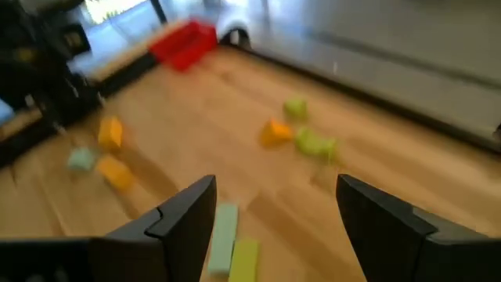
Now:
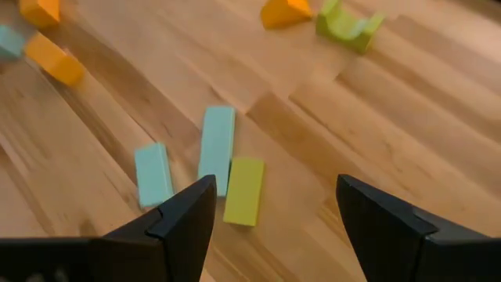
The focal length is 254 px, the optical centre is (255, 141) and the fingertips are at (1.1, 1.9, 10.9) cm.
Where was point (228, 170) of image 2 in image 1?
[232, 250]
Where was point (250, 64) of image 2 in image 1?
[249, 173]
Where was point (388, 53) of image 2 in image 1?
[348, 162]
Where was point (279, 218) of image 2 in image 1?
out of view
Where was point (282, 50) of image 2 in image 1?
[271, 162]
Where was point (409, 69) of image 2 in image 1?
[365, 172]
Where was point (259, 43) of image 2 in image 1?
[256, 157]
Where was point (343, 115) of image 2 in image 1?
[315, 208]
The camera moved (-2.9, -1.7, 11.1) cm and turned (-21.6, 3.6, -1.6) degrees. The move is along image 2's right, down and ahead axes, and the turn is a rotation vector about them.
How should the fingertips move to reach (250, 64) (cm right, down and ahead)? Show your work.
Match in image 1: (249, 173)
Lens distortion: small
Corrected for the turn = (249, 173) rotated by (21.6, -3.6, 1.6) degrees = (233, 75)
Parallax in x = 233 - 250 = -17 px
Pixels from centre = 233 - 255 = -22 px
Depth = (focal length * move right - pixels from centre * move ahead) / parallax = (254 * (-2.9) - (-22) * 11.1) / (-17) = (-736.6 - (-244.2)) / (-17) = -492.4 / (-17) = 29.0 cm
Right of the camera = (x - centre x) * depth / focal length = (250 - 255) * 29.0 / 254 = -0.6 cm
Down from the camera = (y - centre y) * depth / focal length = (64 - 141) * 29.0 / 254 = -8.8 cm
From the fingertips = (right, down, depth) - fingertips = (-0.6, -8.8, 29.0) - (1.1, 1.9, 10.9) = (-1.7, -10.7, 18.1) cm
Between the fingers? no
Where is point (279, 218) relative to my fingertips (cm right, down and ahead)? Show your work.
Match in image 1: out of view, so can't triangulate
Depth by eye ≈ 23.9 cm
Right of the camera = (x - centre x) * depth / focal length = (279 - 255) * 23.9 / 254 = 2.3 cm
Down from the camera = (y - centre y) * depth / focal length = (218 - 141) * 23.9 / 254 = 7.2 cm
From the fingertips = (right, down, depth) - fingertips = (2.3, 7.2, 23.9) - (1.1, 1.9, 10.9) = (1.2, 5.3, 13.0) cm
Between the fingers? no
